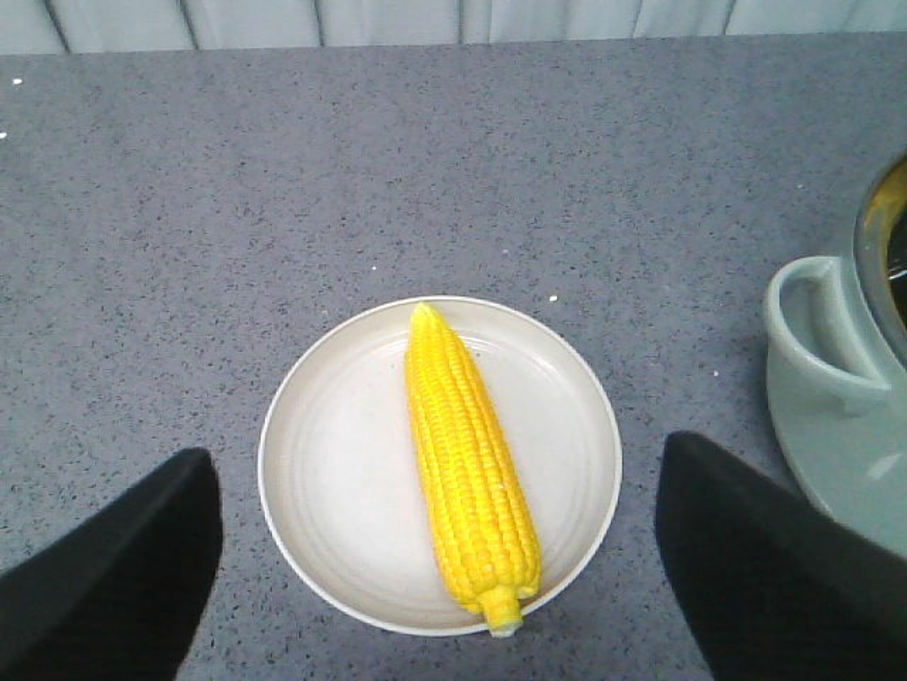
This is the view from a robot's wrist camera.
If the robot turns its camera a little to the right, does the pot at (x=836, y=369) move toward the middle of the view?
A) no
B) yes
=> B
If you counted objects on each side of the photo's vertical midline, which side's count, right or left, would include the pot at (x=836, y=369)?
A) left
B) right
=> B
